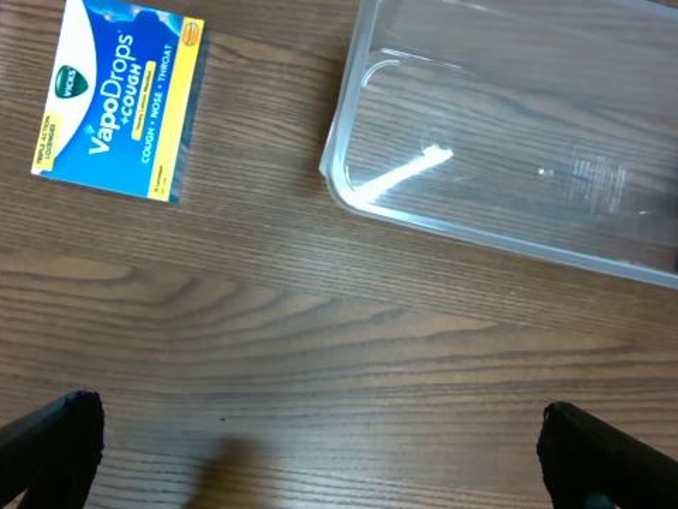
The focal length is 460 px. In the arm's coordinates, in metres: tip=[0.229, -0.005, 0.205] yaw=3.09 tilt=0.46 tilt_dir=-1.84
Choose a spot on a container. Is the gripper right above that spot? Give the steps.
Container: pixel (533, 110)
Where the gripper would land: (283, 301)
Error right in the image ≈ 0.175 m
Error up in the image ≈ 0.134 m
Image right, in the arm's axes = (cos(yaw), sin(yaw)) = (cos(3.09), sin(3.09)) = (-0.999, 0.052)
Image up, in the arm's axes = (-sin(yaw), cos(yaw)) = (-0.052, -0.999)
Move = error right × image right + error up × image up = 0.175 × (-0.999, 0.052) + 0.134 × (-0.052, -0.999) = (-0.182, -0.125) m
Goal = tip + move = (0.229, -0.005) + (-0.182, -0.125) = (0.047, -0.130) m
Length of the move = √((-0.182)² + (-0.125)²) = 0.221 m
Lined up (within 0.02 m)? 0.221 ≥ 0.02, so no
